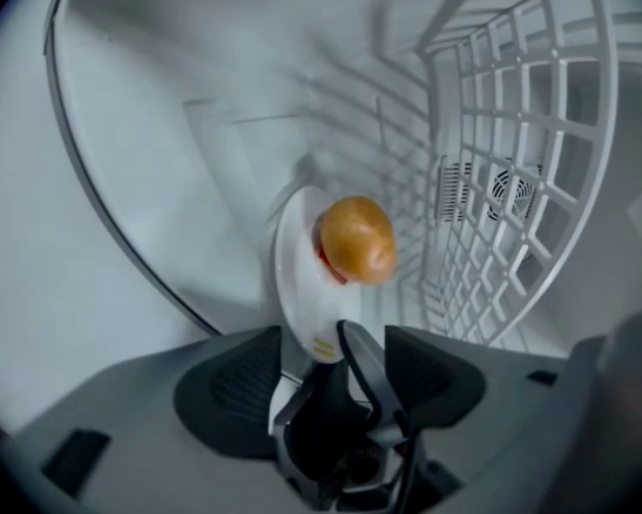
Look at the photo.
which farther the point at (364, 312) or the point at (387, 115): point at (364, 312)
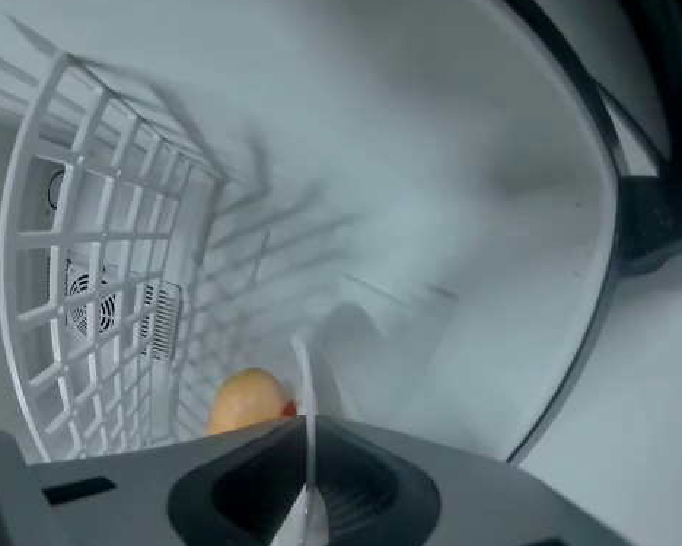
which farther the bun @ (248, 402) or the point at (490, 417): bun @ (248, 402)
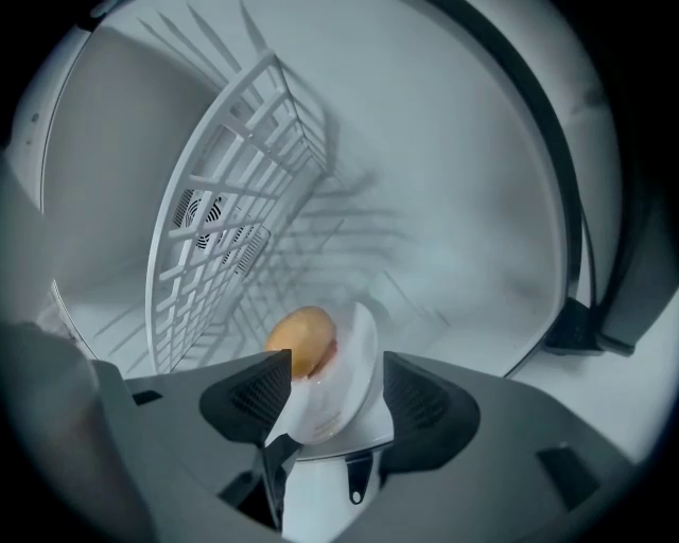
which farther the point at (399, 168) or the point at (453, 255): point at (453, 255)
